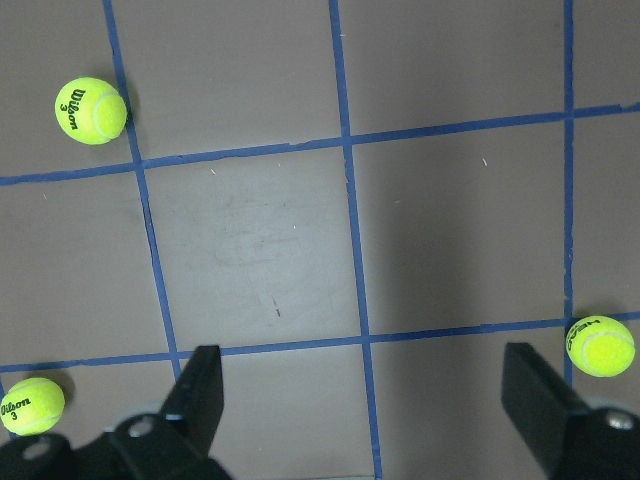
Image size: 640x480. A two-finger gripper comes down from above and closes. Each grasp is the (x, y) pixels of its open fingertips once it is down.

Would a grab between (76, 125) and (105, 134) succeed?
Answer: No

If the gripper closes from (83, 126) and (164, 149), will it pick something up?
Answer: No

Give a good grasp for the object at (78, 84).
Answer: [[93, 68], [95, 153]]

